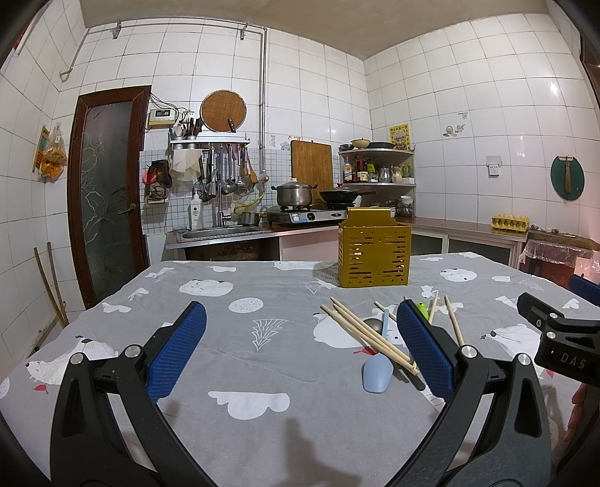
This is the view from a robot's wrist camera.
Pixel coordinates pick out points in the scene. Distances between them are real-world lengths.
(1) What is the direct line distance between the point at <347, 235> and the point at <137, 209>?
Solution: Approx. 1.5 meters.
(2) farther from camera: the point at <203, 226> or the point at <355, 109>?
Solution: The point at <355, 109>.
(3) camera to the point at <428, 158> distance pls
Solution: Approx. 1.9 meters.
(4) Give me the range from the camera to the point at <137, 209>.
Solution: Approx. 1.3 meters.
